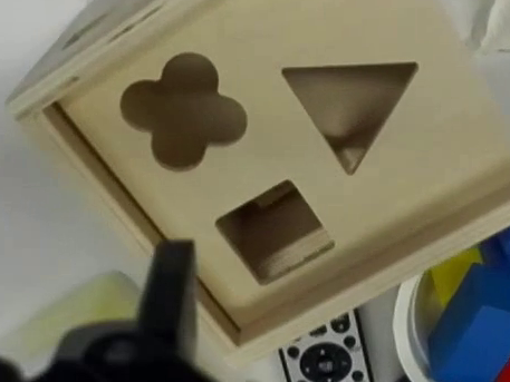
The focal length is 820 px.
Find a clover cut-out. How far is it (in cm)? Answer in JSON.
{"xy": [177, 108], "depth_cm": 30.0}
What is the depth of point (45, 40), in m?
0.426
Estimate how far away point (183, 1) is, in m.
0.274
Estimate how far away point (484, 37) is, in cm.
42.0
